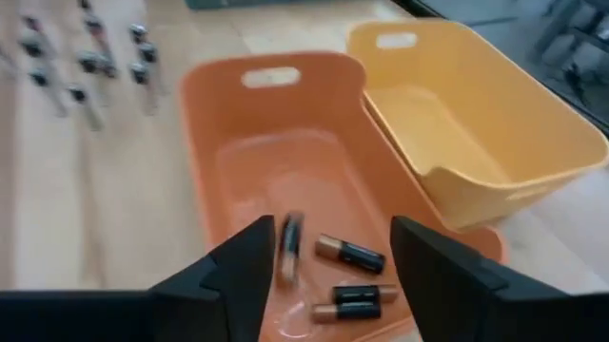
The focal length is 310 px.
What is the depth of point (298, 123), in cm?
29.1
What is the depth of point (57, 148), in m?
0.251
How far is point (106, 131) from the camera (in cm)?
26.9
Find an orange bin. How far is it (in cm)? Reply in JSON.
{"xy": [292, 152], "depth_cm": 27.8}
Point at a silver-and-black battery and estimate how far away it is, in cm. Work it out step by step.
Pixel: (77, 90)
Edges: (72, 83), (100, 129)
Size in the image = √((100 - 72)² + (129 - 83)²) = 54 px
Actual size ≈ 4.4 cm
Depth = focal length × actual size / size in the image = 310 × 4.4 / 54 = 25.3 cm
